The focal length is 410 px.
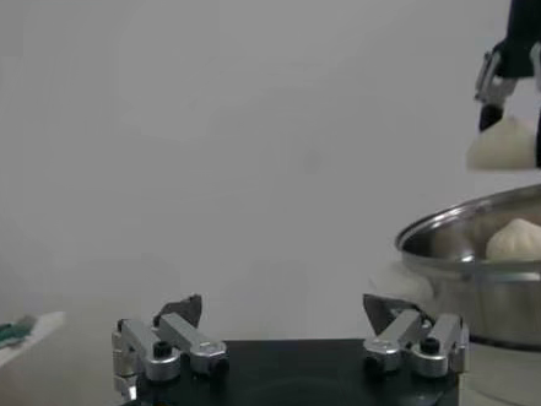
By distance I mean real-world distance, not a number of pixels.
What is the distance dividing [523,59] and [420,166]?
303mm

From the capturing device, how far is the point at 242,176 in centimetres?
71.7

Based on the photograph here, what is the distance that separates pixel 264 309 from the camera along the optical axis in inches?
29.24

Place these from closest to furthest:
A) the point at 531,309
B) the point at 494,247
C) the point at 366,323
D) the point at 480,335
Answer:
the point at 531,309
the point at 480,335
the point at 494,247
the point at 366,323

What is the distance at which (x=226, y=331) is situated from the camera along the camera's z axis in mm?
751

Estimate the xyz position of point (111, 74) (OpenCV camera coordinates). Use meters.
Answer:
(-0.284, -0.229, 0.714)

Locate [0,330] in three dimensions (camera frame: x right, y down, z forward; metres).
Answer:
(-0.394, 0.186, 0.571)

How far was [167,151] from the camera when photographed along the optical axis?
720mm

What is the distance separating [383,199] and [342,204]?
70mm

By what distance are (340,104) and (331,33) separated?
119 mm

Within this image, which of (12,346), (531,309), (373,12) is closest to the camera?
(531,309)

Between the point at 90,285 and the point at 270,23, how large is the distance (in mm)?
576

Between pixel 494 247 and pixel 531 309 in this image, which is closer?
pixel 531 309

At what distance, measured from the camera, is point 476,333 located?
0.346 metres

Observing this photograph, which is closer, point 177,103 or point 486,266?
point 486,266

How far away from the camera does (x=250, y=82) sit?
2.299ft

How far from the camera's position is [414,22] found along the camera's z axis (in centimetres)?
67.8

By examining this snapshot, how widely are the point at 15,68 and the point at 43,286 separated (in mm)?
408

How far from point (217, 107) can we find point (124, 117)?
170 millimetres

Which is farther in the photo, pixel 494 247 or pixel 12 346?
pixel 12 346

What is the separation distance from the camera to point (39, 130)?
2.394 ft

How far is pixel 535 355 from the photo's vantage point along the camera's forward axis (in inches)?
12.18

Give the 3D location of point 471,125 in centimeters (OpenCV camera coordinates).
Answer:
(33.6, -12.9, 68.6)
